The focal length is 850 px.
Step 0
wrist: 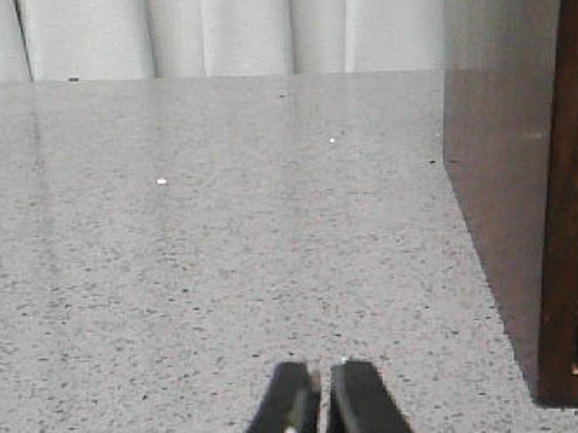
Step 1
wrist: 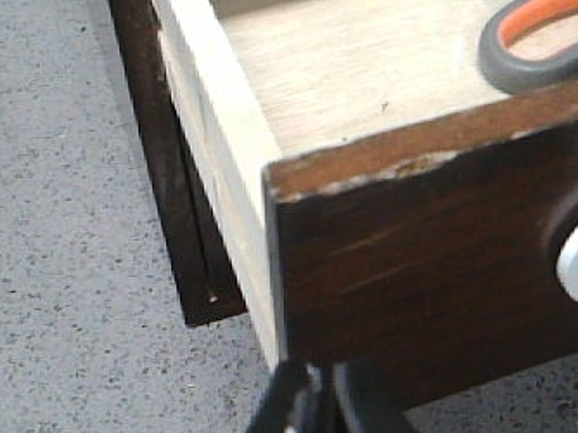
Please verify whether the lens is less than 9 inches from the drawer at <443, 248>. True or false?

True

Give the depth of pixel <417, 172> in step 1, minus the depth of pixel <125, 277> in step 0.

-9.8 inches

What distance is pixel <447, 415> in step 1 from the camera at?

12.5 inches

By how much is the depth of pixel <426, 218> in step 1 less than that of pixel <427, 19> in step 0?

22.6 inches

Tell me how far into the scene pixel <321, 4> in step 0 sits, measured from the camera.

28.7 inches

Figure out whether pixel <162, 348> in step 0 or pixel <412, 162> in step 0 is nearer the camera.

Pixel <162, 348> in step 0

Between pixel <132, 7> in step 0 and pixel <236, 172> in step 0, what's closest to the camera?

Pixel <236, 172> in step 0

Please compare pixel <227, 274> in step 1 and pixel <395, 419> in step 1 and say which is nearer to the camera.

Pixel <395, 419> in step 1

